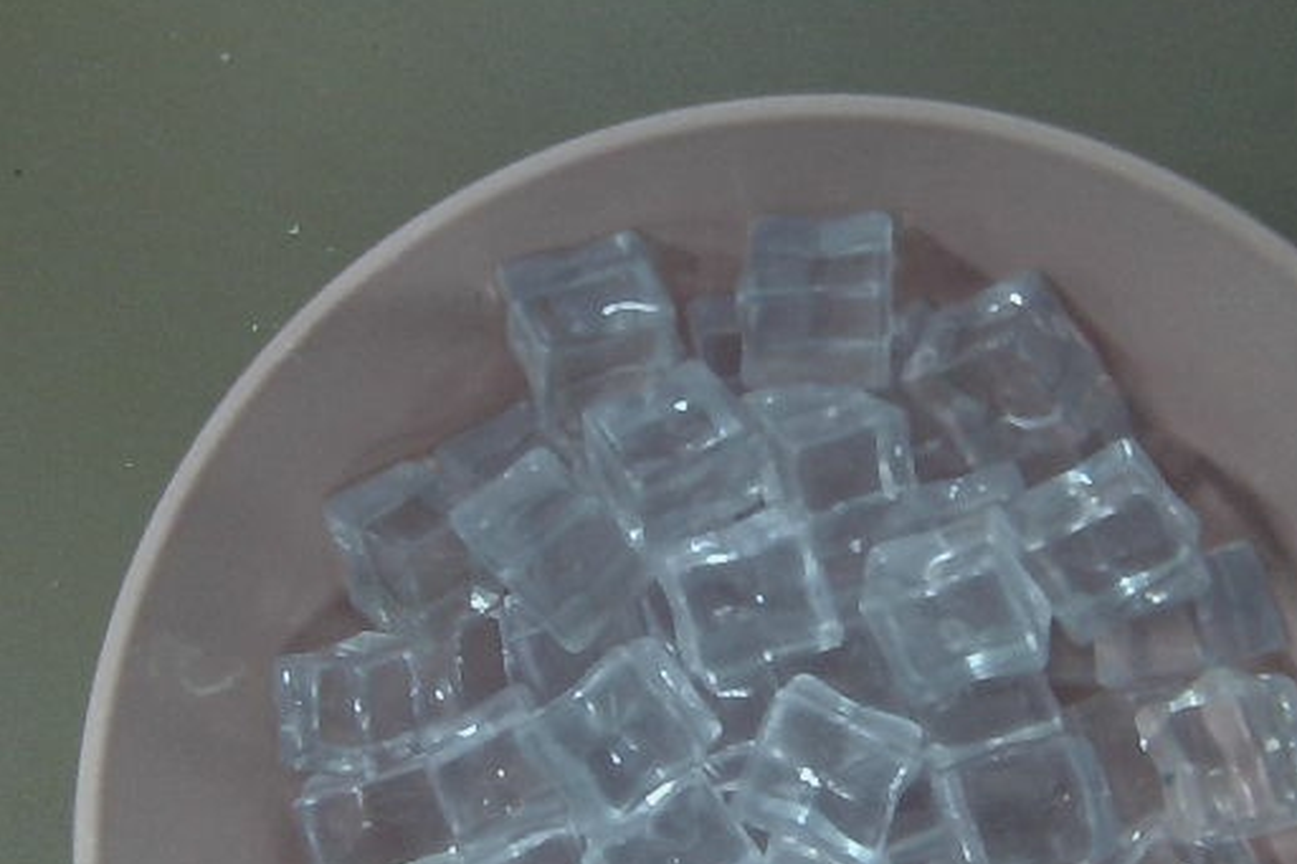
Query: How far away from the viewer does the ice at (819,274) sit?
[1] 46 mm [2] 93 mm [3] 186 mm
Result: 3
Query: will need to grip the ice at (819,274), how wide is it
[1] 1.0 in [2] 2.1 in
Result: 1
